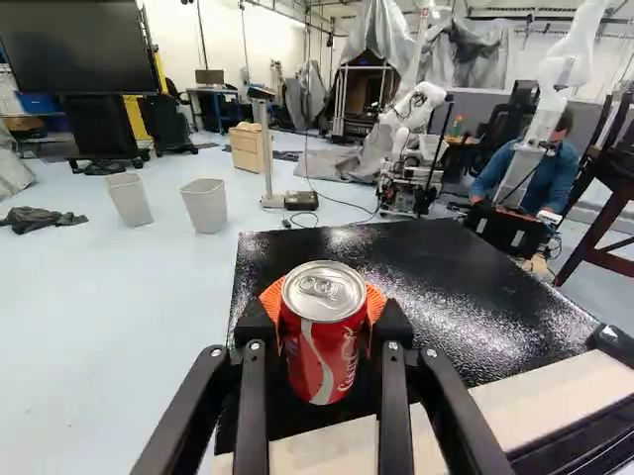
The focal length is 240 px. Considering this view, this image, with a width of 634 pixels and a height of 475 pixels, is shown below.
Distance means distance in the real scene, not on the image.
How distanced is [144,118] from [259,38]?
452.4 centimetres

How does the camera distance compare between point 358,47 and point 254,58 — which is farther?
point 254,58

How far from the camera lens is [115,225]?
2.01 m

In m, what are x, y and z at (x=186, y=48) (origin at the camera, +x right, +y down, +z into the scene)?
(-3.130, -4.454, 5.196)

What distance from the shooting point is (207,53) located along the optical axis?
5589mm

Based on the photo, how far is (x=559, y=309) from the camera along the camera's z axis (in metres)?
0.32

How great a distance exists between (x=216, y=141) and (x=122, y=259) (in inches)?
178.19

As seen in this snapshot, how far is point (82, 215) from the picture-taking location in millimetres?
2065

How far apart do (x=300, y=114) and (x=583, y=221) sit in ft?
23.10

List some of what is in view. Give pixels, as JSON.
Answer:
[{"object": "red can", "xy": [324, 337]}]

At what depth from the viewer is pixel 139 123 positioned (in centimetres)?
391.1

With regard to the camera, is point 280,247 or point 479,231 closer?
point 280,247

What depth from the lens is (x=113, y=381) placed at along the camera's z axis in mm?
956

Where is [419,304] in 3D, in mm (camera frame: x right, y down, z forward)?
(126, 77, 320)

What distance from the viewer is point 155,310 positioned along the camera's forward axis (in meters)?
1.29

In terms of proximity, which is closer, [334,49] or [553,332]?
[553,332]

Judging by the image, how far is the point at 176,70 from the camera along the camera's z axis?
17.252 ft

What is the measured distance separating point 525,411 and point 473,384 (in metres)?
0.04
